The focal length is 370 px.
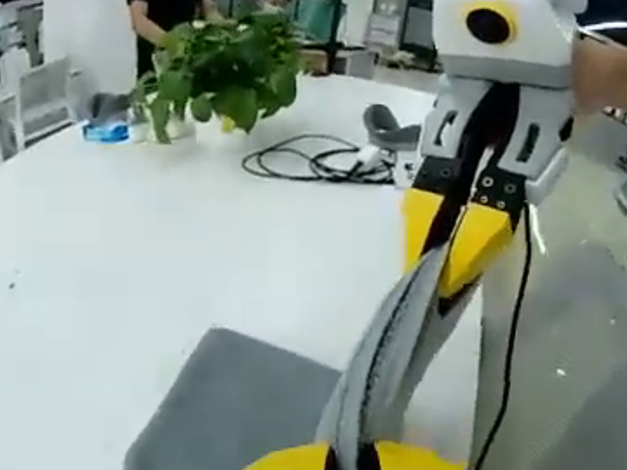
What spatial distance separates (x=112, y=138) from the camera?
2.689 feet

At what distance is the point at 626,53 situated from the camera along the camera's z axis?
175 mm

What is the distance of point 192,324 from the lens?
0.374 metres

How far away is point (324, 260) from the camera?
0.482 metres

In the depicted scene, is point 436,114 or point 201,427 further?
point 201,427

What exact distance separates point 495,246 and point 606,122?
19.765 ft

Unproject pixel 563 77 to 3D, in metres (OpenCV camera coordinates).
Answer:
(0.125, -0.088, 0.148)

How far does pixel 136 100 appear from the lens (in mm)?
723

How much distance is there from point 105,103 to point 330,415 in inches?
38.06

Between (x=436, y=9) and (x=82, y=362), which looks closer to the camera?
(x=436, y=9)

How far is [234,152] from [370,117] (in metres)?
0.336

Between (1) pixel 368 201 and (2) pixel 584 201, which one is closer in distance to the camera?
(1) pixel 368 201

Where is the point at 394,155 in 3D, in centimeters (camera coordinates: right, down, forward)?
(17.4, -17.7, 79.0)

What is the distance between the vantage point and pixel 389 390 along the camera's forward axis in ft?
0.393

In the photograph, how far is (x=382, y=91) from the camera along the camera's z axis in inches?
59.06

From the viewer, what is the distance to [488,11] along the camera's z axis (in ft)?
0.472

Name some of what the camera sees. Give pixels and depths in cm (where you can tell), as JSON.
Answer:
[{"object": "white table", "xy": [32, 288]}, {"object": "soft grey rectangular towel", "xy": [227, 413], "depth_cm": 29.0}]

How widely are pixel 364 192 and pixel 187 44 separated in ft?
1.565
